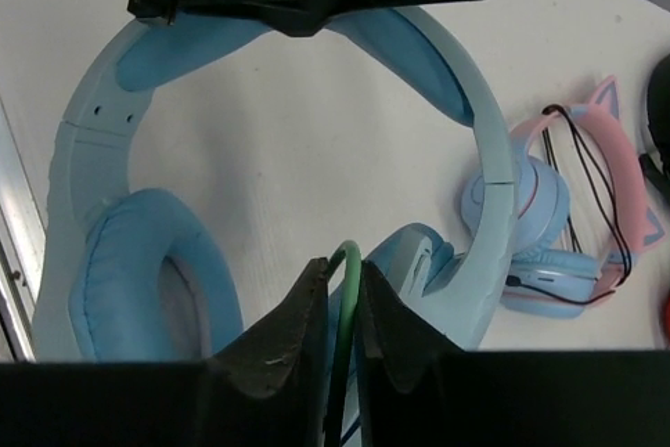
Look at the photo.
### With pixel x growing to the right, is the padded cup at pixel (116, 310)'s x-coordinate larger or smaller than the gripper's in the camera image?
Smaller.

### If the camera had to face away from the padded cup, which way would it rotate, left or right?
Right.

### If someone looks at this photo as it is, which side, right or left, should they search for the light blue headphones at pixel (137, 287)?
Left.

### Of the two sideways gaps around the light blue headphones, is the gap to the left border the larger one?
No.

